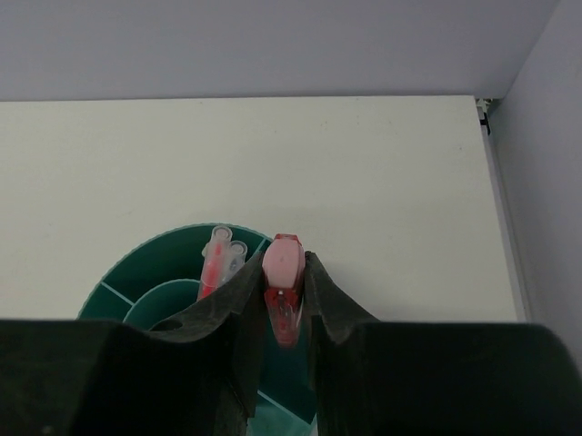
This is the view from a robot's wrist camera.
Tell me if the spot at pixel 51,104 is nearer to the camera than 600 mm.
yes
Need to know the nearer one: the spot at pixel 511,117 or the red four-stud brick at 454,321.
I can't see the red four-stud brick here.
